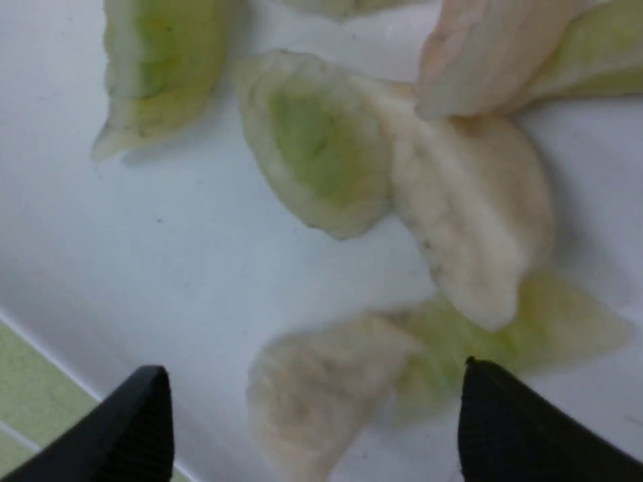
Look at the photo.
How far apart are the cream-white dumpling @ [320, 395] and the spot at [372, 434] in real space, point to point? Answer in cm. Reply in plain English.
As the crow flies, the cream-white dumpling @ [320, 395] to the spot at [372, 434] is 2.1 cm.

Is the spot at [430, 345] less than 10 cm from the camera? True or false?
false

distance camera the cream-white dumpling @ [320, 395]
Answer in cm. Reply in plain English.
From where the picture was taken, the cream-white dumpling @ [320, 395] is about 15.8 cm away.

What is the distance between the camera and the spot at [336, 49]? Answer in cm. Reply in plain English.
The estimated depth of the spot at [336, 49] from the camera is 13.0 cm.

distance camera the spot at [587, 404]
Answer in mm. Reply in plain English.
Along the camera's viewing axis, the spot at [587, 404] is 158 mm out.

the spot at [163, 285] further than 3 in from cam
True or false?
true

